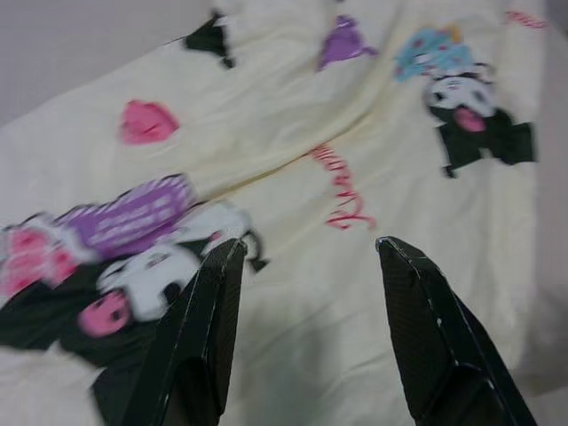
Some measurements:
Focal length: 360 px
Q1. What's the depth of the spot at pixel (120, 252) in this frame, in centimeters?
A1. 34.0 cm, roughly.

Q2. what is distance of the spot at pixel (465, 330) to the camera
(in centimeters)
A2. The spot at pixel (465, 330) sits about 7.2 cm away.

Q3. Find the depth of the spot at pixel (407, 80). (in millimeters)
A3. Depth: 482 mm.

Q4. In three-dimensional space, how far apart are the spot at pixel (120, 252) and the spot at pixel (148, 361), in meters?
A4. Just about 0.305 m.

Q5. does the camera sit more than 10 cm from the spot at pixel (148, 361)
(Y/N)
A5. N

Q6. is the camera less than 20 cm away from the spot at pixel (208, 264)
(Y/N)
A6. Y

